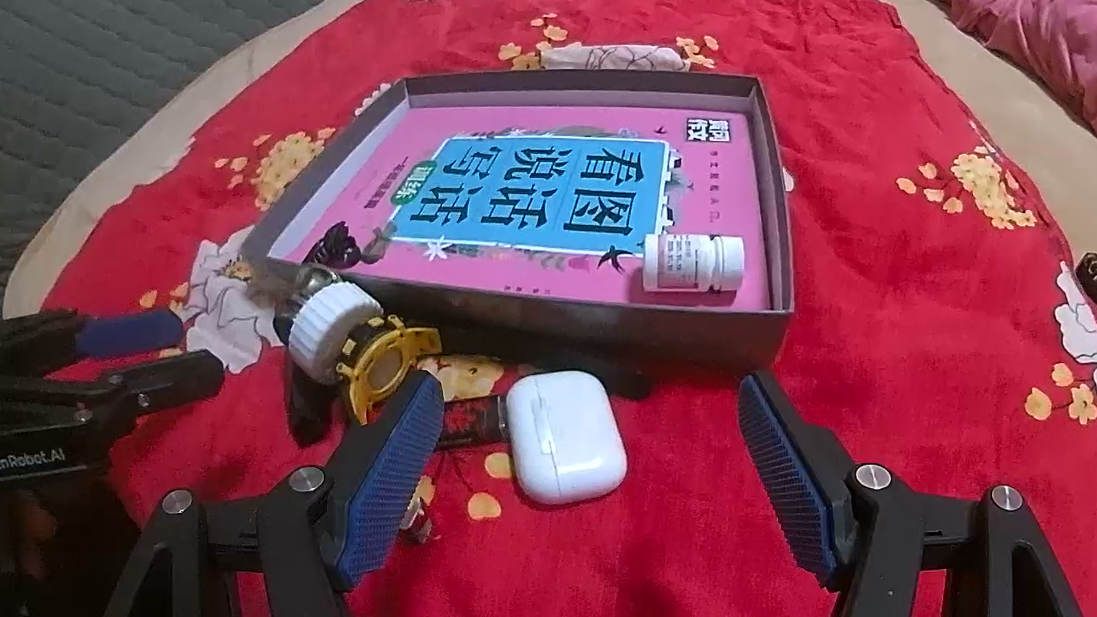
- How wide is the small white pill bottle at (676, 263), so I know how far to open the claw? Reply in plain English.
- 0.026 m or so.
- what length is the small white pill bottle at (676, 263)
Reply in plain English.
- Estimated 0.046 m.
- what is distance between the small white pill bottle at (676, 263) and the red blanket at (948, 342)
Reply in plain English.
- I get 0.149 m.
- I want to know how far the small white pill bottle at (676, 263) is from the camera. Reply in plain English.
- About 0.219 m.
